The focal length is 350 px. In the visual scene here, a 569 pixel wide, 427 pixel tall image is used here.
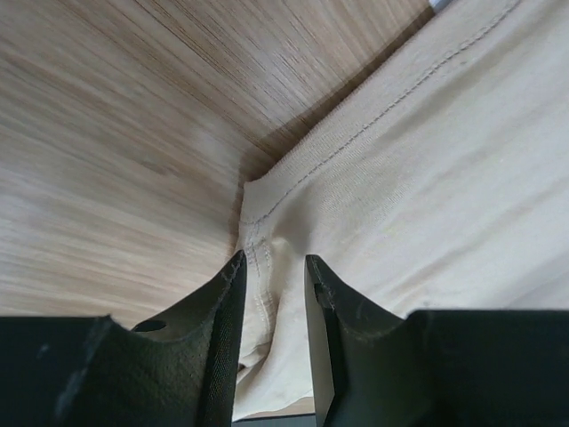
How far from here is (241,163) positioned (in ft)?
0.420

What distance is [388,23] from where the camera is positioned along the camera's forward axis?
0.107 metres

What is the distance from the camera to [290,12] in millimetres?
95

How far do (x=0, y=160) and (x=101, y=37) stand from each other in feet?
0.157

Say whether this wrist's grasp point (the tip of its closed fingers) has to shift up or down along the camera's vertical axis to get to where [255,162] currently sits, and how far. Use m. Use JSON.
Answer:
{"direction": "up", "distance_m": 0.038}

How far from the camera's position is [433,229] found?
8.04 inches

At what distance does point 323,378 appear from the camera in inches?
3.42

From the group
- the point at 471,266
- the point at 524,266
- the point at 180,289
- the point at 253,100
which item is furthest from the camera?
the point at 524,266

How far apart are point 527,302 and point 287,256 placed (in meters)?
0.371

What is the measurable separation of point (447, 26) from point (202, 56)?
7.8cm

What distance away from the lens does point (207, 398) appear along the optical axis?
65mm

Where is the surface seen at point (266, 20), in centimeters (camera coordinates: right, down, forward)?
(-0.5, -5.3, 9.5)

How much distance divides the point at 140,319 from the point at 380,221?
13.3 centimetres

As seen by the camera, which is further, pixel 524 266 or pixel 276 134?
pixel 524 266

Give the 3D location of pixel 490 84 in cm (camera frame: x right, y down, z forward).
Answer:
(8.1, -5.2, 13.7)

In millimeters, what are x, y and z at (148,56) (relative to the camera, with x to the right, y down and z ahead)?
(-36, -42, 92)

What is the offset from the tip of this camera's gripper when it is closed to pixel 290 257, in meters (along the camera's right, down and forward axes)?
(0.006, 0.002, 0.021)

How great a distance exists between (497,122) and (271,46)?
0.114 metres

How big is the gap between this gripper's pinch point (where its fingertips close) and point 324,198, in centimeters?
3.2

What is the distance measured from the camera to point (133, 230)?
135mm

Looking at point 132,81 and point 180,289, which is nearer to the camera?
point 132,81

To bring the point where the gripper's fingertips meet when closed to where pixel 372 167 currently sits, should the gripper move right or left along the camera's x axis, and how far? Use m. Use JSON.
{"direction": "right", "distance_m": 0.040}

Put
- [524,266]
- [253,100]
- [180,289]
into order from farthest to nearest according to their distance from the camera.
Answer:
[524,266]
[180,289]
[253,100]

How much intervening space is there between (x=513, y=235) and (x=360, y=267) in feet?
0.416

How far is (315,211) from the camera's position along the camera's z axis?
15.3 cm

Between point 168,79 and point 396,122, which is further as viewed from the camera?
point 396,122

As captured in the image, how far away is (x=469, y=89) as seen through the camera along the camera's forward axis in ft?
0.441
